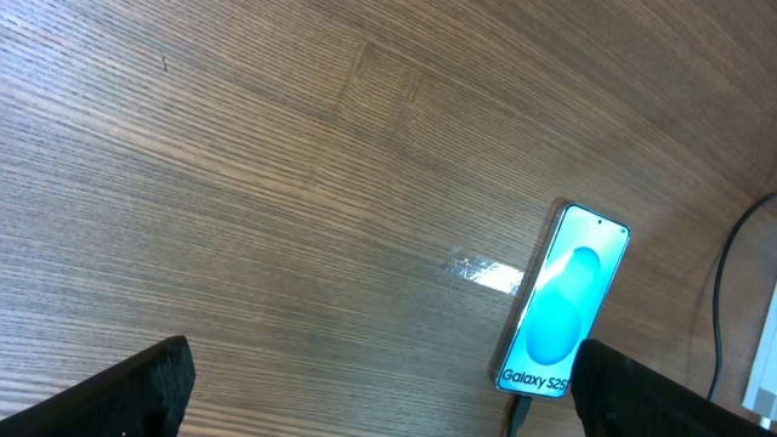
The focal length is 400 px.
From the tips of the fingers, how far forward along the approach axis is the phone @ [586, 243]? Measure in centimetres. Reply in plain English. Moving straight along its axis, the tool tip reaches the level of the phone after 17.9 centimeters.
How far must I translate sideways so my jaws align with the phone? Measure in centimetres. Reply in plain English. The left/right displacement of the phone relative to the tool tip is 14.5 centimeters to the right.
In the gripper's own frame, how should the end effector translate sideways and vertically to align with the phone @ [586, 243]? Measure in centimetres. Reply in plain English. In the gripper's own frame, pointing the fingers straight at the phone @ [586, 243] calls for a shift of 14.5 centimeters to the right and 6.9 centimeters down.
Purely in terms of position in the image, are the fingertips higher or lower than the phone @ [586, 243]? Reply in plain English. In the image, the fingertips appear lower than the phone @ [586, 243].
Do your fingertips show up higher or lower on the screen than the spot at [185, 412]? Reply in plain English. The fingertips are higher in the photo.
